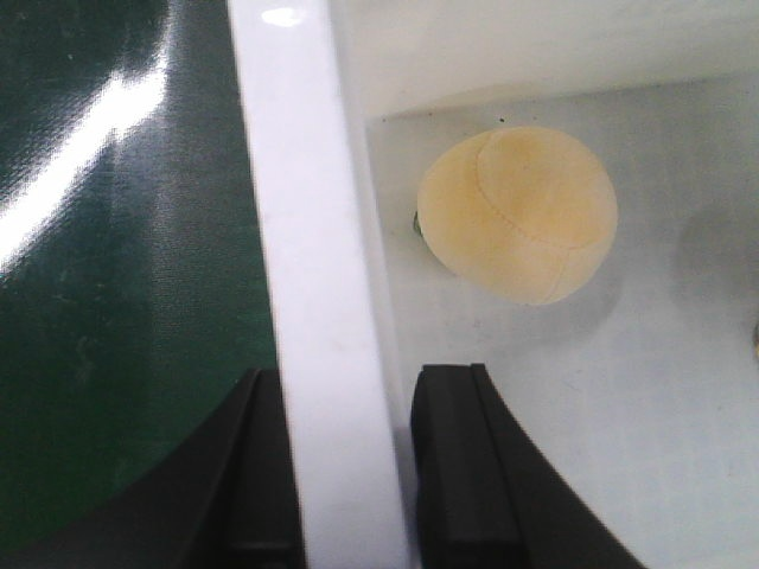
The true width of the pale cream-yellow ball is 8.4 cm.
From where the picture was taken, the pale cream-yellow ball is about 23.1 cm away.
